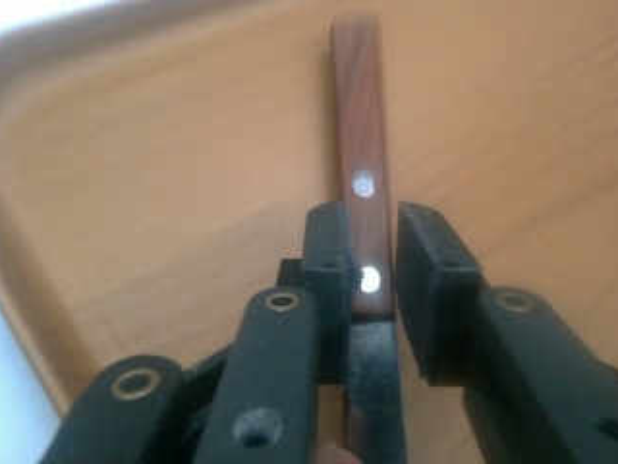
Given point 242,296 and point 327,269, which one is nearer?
point 327,269

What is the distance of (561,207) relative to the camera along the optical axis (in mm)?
153

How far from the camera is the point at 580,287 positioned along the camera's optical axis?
143 mm

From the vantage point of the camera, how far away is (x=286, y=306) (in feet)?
0.234

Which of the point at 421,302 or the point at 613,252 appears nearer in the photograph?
the point at 421,302

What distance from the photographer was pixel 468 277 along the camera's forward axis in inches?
2.91

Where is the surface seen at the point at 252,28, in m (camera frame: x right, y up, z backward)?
(-0.020, 0.072, -0.149)

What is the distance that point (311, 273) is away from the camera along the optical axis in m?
0.076

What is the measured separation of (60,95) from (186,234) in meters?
0.056

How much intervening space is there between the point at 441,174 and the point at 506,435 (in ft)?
0.335

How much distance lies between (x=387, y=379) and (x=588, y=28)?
203 millimetres

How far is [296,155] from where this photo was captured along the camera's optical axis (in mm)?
136

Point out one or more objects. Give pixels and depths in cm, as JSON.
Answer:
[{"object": "handle", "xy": [358, 116], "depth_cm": 11.3}]

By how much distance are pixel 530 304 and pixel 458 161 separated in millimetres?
91

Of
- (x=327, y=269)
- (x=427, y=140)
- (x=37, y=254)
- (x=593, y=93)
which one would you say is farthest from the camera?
(x=593, y=93)

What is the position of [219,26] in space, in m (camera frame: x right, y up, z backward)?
(-0.031, 0.071, -0.146)

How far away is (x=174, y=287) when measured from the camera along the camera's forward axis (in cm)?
11.6

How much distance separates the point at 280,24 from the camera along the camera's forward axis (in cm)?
15.3
